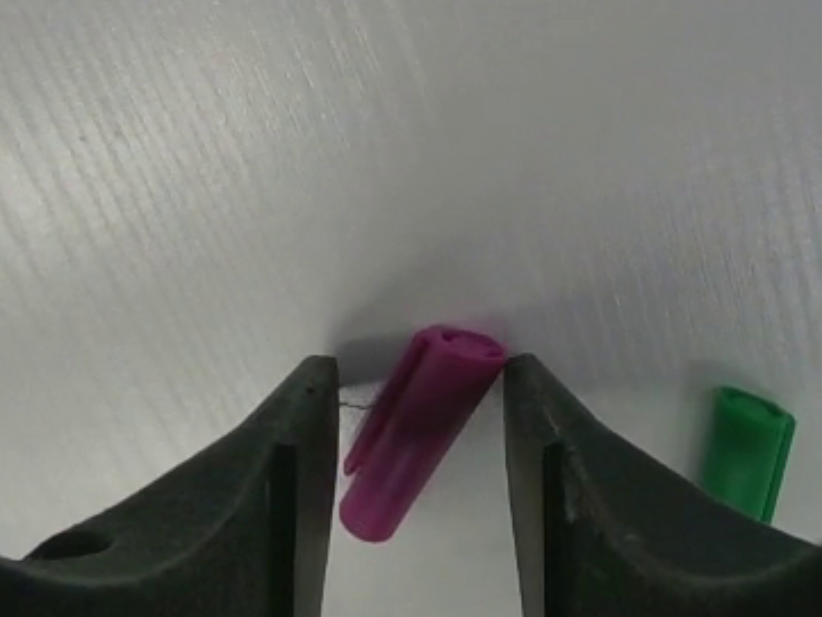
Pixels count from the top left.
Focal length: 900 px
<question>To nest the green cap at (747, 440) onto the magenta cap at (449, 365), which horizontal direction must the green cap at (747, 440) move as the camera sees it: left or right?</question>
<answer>left</answer>
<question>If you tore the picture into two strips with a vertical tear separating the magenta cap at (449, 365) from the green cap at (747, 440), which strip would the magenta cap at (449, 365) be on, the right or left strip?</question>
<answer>left</answer>
